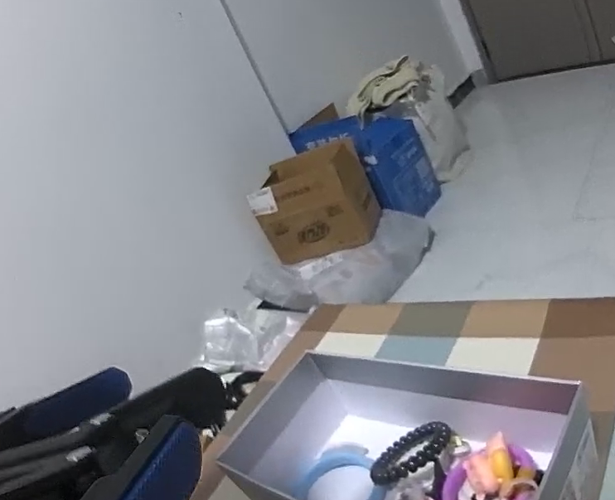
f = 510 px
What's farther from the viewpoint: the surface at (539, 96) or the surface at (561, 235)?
the surface at (539, 96)
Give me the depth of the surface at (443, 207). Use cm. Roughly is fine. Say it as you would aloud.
one hundred forty-five centimetres
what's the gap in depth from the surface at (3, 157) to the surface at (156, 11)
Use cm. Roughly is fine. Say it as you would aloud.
twenty-five centimetres
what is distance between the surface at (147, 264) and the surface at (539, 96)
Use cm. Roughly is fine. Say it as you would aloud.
one hundred sixty-seven centimetres
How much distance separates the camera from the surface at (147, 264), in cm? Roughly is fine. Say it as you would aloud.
one hundred ten centimetres
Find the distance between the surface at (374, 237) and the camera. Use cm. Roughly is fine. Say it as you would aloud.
one hundred twenty-one centimetres
